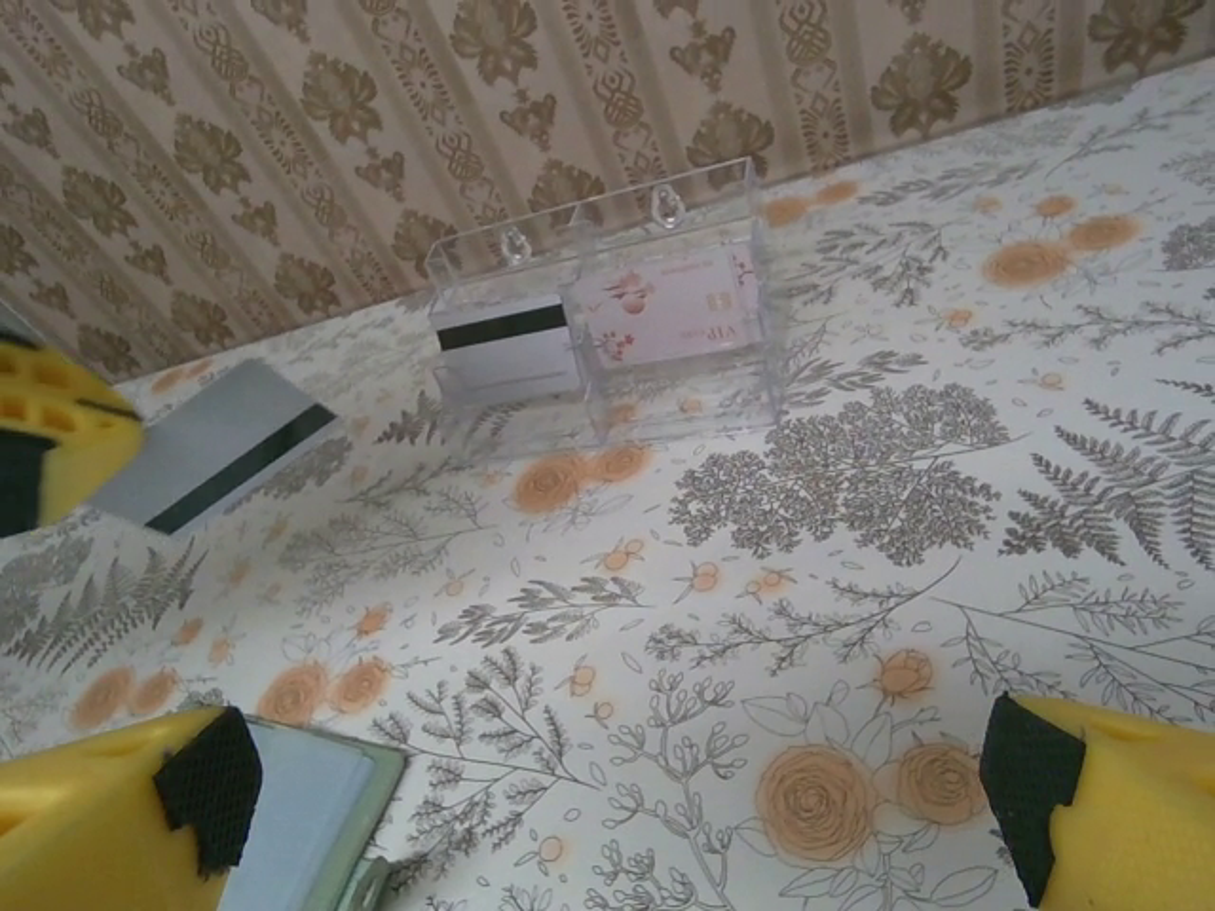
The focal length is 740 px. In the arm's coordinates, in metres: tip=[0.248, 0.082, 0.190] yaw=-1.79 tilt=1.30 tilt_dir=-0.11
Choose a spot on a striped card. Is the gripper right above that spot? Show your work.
Striped card: pixel (504, 353)
Going straight down, the gripper lands: below the picture
Gap right in the picture ≈ -0.114 m
Gap up in the picture ≈ 0.319 m
Picture right, in the arm's axes = (cos(yaw), sin(yaw)) = (cos(-1.79), sin(-1.79)) = (-0.217, -0.976)
Picture up, in the arm's axes = (-sin(yaw), cos(yaw)) = (0.976, -0.217)
Move = gap right × picture right + gap up × picture up = -0.114 × (-0.217, -0.976) + 0.319 × (0.976, -0.217) = (0.336, 0.042) m
Target = tip + move = (0.248, 0.082) + (0.336, 0.042) = (0.584, 0.124) m
Length of the move = √(0.336² + 0.042²) = 0.339 m
Lined up (within 0.02 m)? 0.339 ≥ 0.02, so no
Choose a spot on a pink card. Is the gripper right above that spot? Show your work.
Pink card: pixel (676, 308)
Going straight down, the gripper lands: below the picture
Gap right in the picture ≈ -0.008 m
Gap up in the picture ≈ 0.299 m
Picture right, in the arm's axes = (cos(yaw), sin(yaw)) = (cos(-1.79), sin(-1.79)) = (-0.217, -0.976)
Picture up, in the arm's axes = (-sin(yaw), cos(yaw)) = (0.976, -0.217)
Move = gap right × picture right + gap up × picture up = -0.008 × (-0.217, -0.976) + 0.299 × (0.976, -0.217) = (0.294, -0.057) m
Target = tip + move = (0.248, 0.082) + (0.294, -0.057) = (0.542, 0.025) m
Length of the move = √(0.294² + (-0.057)²) = 0.299 m
Lined up (within 0.02 m)? 0.299 ≥ 0.02, so no
